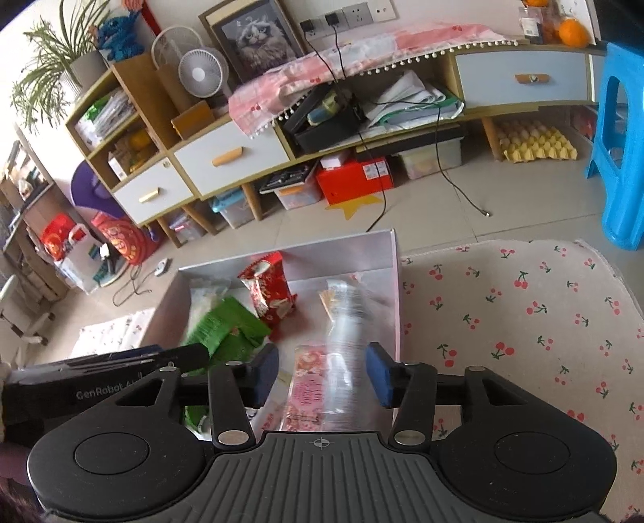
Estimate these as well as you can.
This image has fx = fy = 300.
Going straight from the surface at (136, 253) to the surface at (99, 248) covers 414 mm.
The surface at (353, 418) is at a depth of 156 mm.
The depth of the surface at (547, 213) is 616 mm.
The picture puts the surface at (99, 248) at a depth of 1412 mm.
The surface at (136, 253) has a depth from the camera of 1289 mm.
